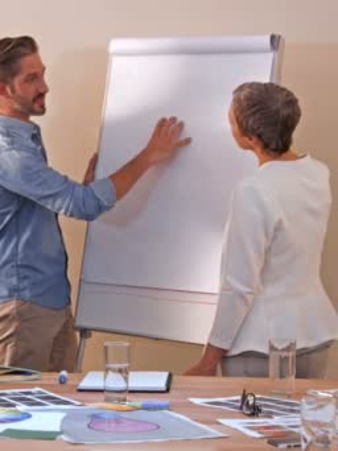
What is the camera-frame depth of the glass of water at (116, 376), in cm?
450.4
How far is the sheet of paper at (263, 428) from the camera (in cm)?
406.8
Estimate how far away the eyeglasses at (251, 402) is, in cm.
433.6
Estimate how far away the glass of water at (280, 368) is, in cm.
462.5
